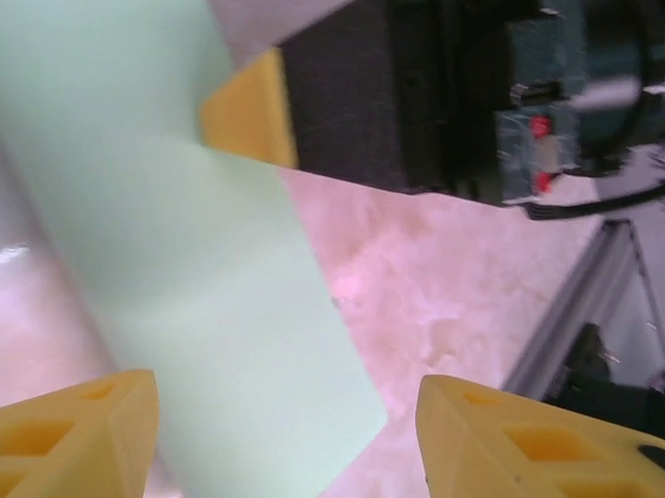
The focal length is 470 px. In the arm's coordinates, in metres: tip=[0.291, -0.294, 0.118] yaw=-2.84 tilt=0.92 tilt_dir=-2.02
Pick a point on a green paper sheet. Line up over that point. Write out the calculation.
Green paper sheet: at (93, 56)
Where the gripper would land: (96, 351)
Gap right in the image: about -0.016 m
Gap up in the image: about 0.102 m
Image right, in the arm's axes = (cos(yaw), sin(yaw)) = (cos(-2.84), sin(-2.84)) = (-0.955, -0.297)
Image up, in the arm's axes = (-sin(yaw), cos(yaw)) = (0.297, -0.955)
Move = gap right * image right + gap up * image up = -0.016 * (-0.955, -0.297) + 0.102 * (0.297, -0.955) = (0.046, -0.093) m
Target = tip + move = (0.291, -0.294) + (0.046, -0.093) = (0.337, -0.387) m
Length of the move = sqrt(0.046^2 + (-0.093)^2) = 0.104 m
Lined up already (within 0.02 m)? 0.104 >= 0.02, so no
